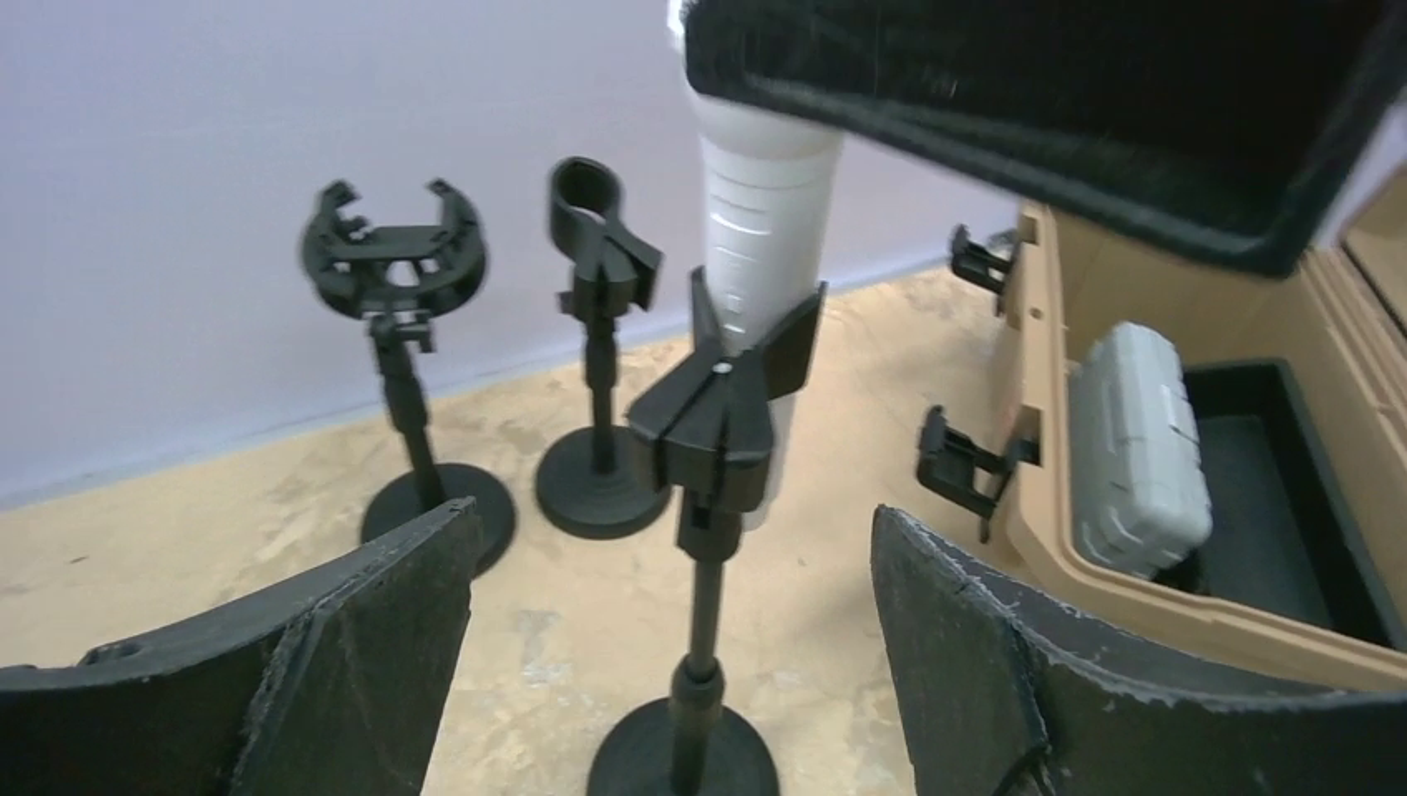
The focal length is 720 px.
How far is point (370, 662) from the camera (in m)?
0.098
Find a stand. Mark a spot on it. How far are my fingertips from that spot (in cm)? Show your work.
Where the fingertips would meet: pixel (676, 521), depth ≈ 14.8 cm
Stand: pixel (598, 504), depth ≈ 53.5 cm
Forward = object depth - fingertip depth = 53.5 - 14.8 = 38.7 cm
Right of the fingertips ≈ -7.9 cm
Down from the fingertips ≈ 5.1 cm
Straight-line distance = sqrt(forward^2 + right^2 + down^2) = sqrt(38.7^2 + (-7.9)^2 + 5.1^2) = 39.8 cm
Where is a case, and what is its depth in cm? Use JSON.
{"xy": [1316, 322], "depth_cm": 54.2}
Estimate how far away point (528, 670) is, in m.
0.453
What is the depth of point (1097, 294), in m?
0.668
